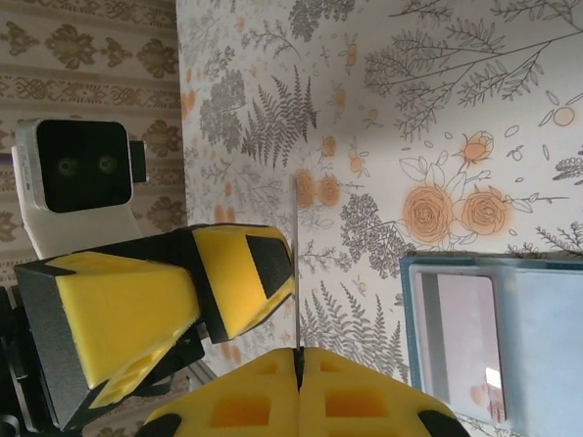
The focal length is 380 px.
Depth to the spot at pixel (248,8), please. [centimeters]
44.1
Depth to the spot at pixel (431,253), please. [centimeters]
26.4
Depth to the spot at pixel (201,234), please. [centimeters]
18.2
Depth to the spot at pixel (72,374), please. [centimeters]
11.5
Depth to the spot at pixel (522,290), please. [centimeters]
20.5
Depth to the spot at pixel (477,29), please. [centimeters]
22.2
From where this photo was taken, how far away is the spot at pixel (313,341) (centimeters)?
39.2
